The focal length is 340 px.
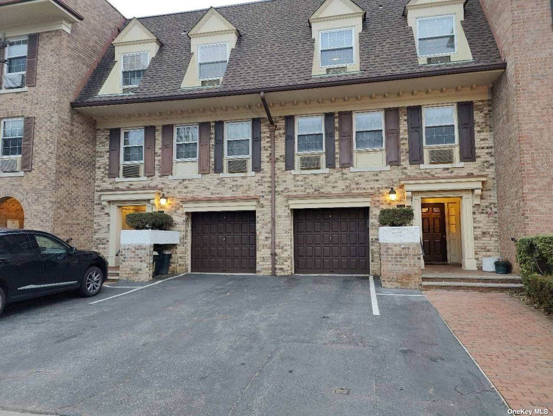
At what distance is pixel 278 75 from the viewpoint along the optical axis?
11422 mm

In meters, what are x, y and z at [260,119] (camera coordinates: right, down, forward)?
(-0.56, -3.05, 11.88)

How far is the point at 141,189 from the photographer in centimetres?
1228

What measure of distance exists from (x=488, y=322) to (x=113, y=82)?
44.5ft

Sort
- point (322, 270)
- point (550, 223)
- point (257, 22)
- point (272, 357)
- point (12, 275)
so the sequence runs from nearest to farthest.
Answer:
point (272, 357) < point (12, 275) < point (550, 223) < point (322, 270) < point (257, 22)

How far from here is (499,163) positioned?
9945 mm

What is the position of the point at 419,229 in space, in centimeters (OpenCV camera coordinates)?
(380, 57, 913)

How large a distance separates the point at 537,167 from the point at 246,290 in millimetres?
8012

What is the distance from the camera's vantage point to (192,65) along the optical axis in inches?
490

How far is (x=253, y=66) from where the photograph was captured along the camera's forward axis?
1208cm

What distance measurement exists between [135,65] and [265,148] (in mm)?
6278

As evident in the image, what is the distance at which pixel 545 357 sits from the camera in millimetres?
4527

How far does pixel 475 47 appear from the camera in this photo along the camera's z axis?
10.5 metres

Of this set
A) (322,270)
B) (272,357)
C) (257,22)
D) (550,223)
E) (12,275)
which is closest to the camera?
(272,357)

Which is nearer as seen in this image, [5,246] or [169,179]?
[5,246]

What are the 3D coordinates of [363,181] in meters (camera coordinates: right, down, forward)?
(2.80, -0.84, 11.01)

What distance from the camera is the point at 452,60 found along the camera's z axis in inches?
420

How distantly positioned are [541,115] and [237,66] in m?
9.24

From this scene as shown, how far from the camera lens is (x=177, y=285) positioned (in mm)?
9781

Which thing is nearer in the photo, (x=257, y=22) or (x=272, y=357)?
(x=272, y=357)

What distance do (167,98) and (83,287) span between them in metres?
6.44

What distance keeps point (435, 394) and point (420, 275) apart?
5.32 meters

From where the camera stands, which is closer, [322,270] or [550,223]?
[550,223]
